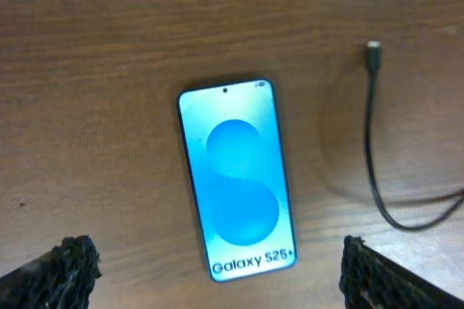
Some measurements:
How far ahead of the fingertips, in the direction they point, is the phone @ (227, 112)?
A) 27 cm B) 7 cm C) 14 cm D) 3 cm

C

